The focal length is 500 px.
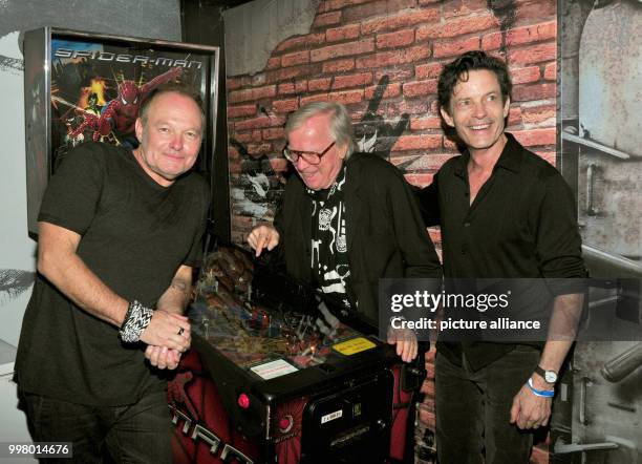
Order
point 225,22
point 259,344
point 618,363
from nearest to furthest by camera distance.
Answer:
1. point 259,344
2. point 618,363
3. point 225,22

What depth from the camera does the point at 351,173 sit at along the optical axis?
2057 mm

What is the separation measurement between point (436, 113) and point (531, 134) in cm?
48

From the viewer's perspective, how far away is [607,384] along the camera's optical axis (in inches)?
80.2

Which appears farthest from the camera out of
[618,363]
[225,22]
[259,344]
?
[225,22]

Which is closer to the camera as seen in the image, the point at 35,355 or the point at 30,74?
the point at 35,355

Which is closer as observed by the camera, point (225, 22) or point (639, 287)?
point (639, 287)

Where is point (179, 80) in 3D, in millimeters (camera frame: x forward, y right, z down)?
(2652, -753, -809)

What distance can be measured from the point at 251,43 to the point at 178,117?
1805 millimetres

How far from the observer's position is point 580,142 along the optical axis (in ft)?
6.52

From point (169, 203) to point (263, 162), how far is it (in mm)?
1621

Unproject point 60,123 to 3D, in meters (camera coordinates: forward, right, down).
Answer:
(2.27, -1.19, -0.50)

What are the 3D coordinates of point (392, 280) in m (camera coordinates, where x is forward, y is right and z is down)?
(2.00, 0.29, 0.20)

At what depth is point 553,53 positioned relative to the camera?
2.02 m

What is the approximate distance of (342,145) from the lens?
2.07 m

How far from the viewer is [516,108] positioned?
2.14 meters

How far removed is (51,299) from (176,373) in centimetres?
49

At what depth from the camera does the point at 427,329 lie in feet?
5.82

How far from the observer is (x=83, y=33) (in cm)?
224

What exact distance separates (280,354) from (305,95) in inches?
75.1

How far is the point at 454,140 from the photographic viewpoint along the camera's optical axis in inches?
93.4

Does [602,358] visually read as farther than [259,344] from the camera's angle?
Yes

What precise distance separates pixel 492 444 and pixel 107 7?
298cm
